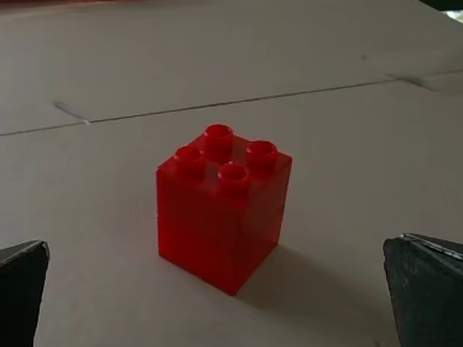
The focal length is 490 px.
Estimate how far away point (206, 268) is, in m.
0.168
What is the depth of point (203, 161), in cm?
15.7
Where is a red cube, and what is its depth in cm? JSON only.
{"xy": [222, 187], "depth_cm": 14.8}
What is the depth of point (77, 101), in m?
0.272
